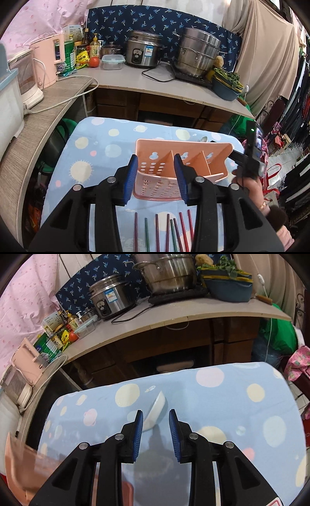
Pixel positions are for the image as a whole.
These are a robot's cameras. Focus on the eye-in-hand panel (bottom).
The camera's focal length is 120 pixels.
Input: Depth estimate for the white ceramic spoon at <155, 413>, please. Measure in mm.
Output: Depth: 171 millimeters.
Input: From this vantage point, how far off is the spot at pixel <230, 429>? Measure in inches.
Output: Estimated at 4.9 inches.
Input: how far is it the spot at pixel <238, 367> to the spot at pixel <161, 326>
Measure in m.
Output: Somewhere around 0.250 meters.
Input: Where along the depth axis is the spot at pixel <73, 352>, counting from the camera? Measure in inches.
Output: I'd say 18.2 inches.
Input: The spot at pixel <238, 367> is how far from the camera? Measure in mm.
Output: Estimated at 176 millimeters.
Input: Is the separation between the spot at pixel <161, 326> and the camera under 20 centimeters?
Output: no
